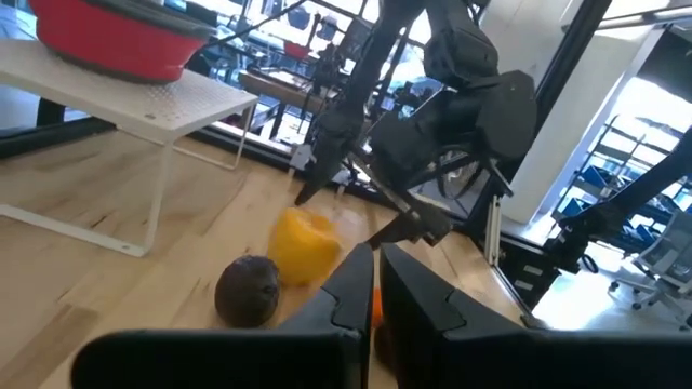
camera range to pixel (367, 300) (mm):
68
camera-to-pixel (622, 144) distance (mm):
3727
pixel (573, 95) depth from viewpoint (mm):
3597
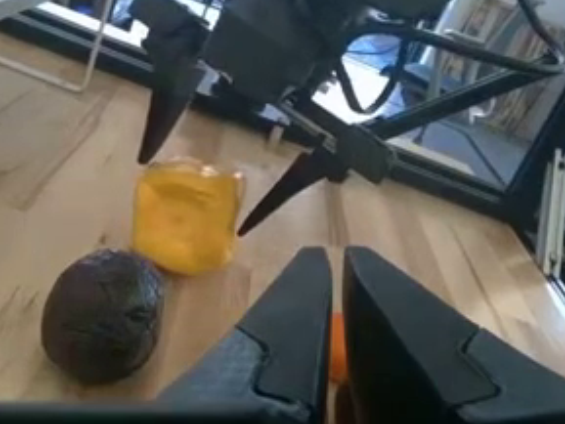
camera range to pixel (280, 153) (mm):
680
camera-to-pixel (294, 391) distance (mm):
61
pixel (233, 102) depth from viewpoint (mm):
706
